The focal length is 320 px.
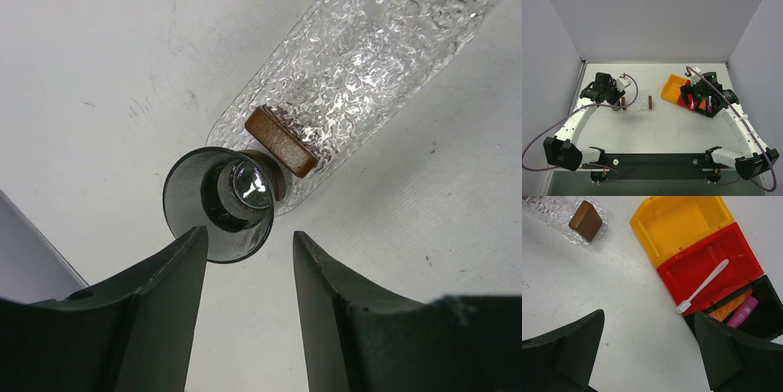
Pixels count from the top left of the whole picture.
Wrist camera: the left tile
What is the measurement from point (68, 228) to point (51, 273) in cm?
9.6

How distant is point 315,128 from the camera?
0.290m

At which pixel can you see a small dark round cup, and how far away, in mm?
(219, 204), 284 mm

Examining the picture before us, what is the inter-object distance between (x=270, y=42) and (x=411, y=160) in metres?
0.166

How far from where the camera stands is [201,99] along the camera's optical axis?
1.065 ft

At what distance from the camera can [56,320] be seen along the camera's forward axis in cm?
4.4

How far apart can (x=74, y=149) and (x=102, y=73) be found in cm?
9.9

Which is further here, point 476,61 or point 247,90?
point 247,90

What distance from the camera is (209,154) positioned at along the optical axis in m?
0.221

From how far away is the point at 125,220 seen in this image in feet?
1.264

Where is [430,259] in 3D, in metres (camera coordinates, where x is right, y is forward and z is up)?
(0.159, 0.294, -0.056)

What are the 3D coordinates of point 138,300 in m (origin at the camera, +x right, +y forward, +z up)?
(-0.027, 0.070, -0.022)

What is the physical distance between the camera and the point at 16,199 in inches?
17.01

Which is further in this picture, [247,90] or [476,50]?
[247,90]

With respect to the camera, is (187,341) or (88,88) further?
(88,88)

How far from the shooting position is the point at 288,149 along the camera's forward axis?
22.8 cm

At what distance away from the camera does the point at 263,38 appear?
0.967ft

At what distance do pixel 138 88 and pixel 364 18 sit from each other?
232 mm
